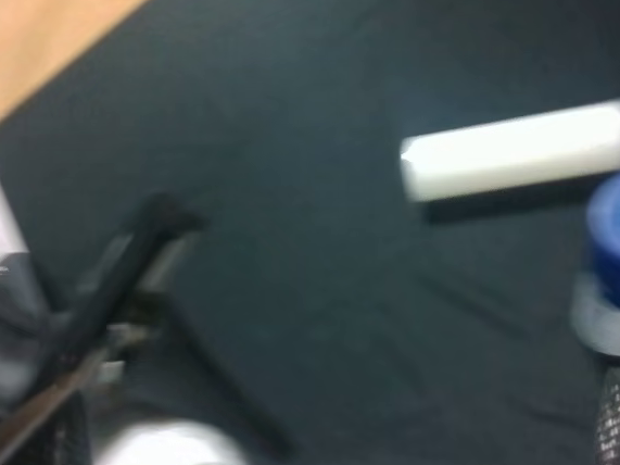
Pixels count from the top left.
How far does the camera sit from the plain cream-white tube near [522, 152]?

439mm

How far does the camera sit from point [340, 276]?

501mm

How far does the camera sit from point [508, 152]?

440mm

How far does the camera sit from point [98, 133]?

623mm

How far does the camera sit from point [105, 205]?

590mm

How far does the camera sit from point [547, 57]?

517mm

